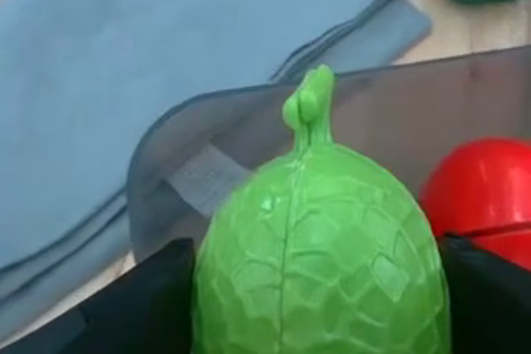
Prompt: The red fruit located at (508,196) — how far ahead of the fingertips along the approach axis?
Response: 2 in.

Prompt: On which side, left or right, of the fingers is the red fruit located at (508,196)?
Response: Right.

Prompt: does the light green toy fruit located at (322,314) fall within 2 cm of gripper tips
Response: No.

